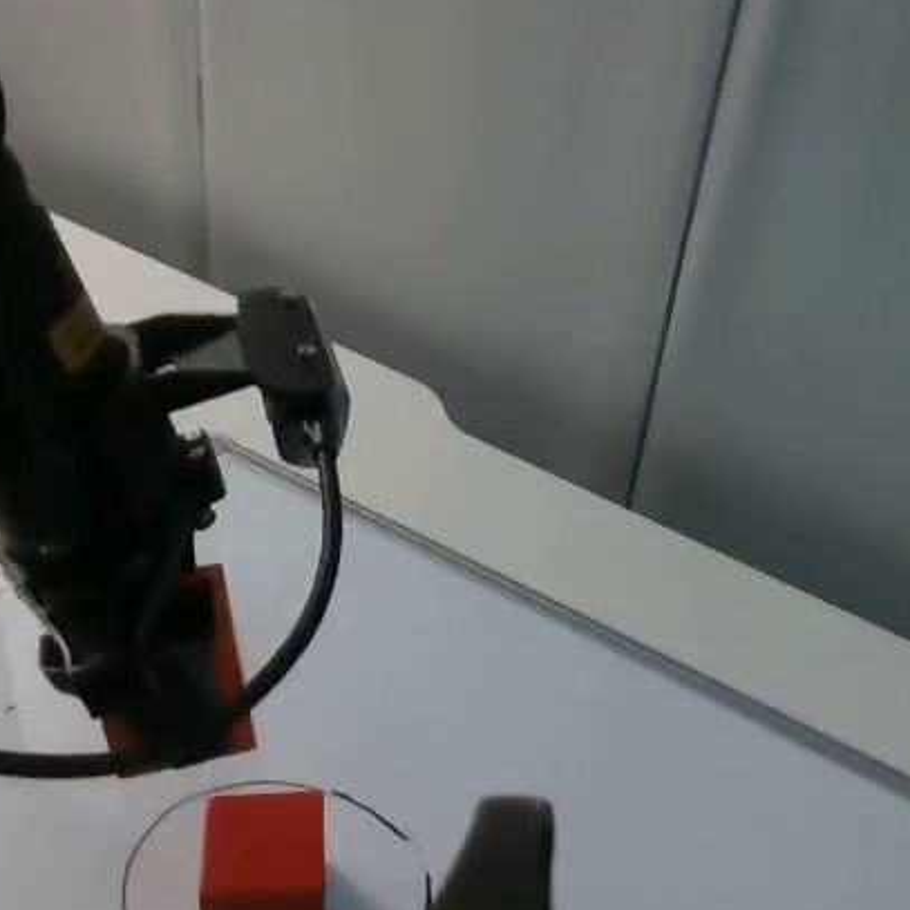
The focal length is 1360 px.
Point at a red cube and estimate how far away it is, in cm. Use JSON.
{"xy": [262, 868], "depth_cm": 55.6}
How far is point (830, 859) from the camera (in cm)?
66.7
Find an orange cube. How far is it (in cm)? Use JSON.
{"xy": [231, 640], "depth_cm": 46.3}
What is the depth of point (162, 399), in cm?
42.0
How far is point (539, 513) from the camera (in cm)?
85.5
